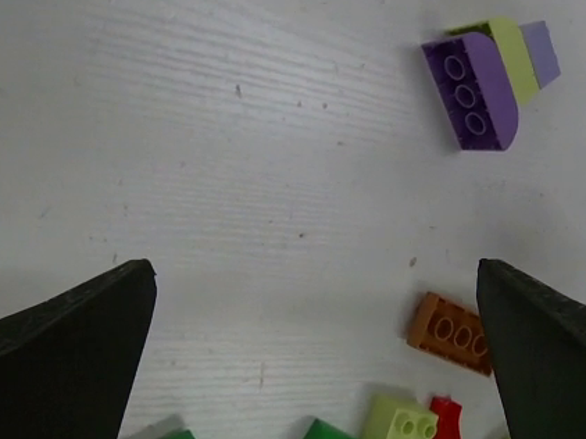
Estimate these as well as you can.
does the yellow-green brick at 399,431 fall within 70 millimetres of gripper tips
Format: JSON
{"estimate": false}
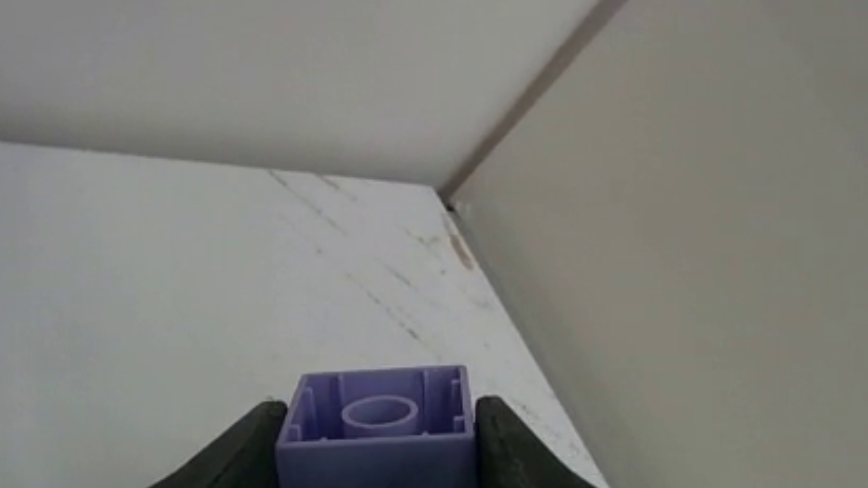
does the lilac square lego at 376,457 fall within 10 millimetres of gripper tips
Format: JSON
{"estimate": false}
